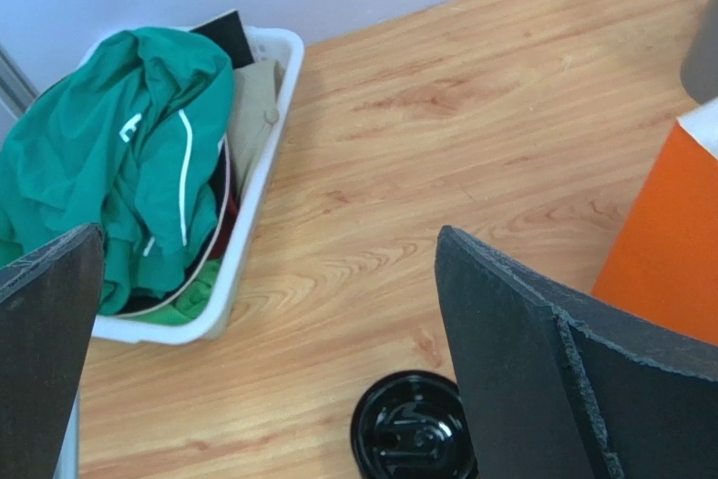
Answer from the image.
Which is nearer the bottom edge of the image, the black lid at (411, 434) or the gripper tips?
the black lid at (411, 434)
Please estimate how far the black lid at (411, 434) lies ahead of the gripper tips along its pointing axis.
4.2 cm
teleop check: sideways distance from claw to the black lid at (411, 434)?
right by 9.8 cm
